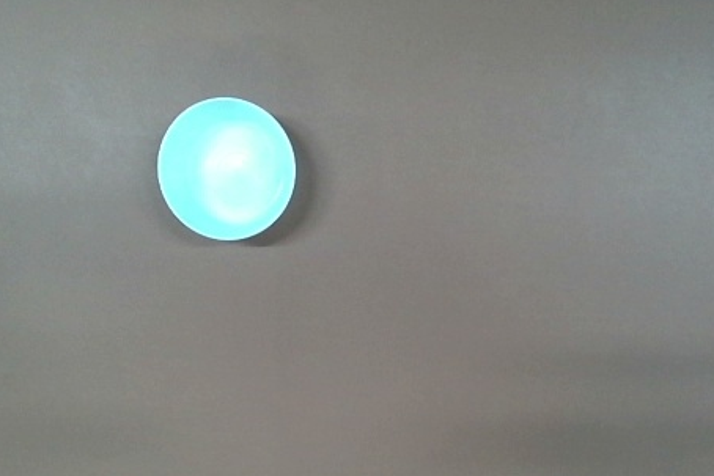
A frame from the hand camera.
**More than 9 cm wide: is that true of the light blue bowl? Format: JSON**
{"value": true}

